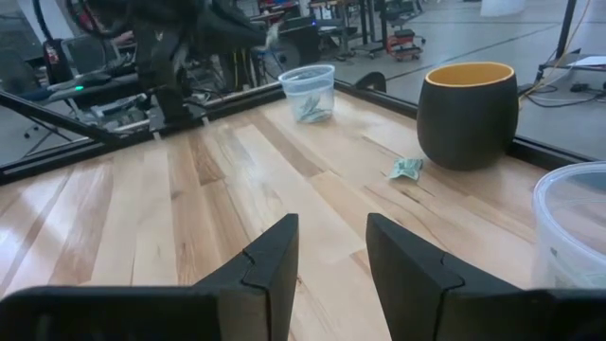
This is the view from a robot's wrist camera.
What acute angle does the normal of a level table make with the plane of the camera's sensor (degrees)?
Roughly 30 degrees
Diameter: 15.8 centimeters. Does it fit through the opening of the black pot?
No
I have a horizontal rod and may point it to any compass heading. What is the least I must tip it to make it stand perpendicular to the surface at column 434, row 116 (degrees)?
Roughly 5 degrees
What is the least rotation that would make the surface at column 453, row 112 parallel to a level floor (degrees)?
Roughly 82 degrees
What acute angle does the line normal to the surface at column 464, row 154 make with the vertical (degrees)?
Roughly 77 degrees
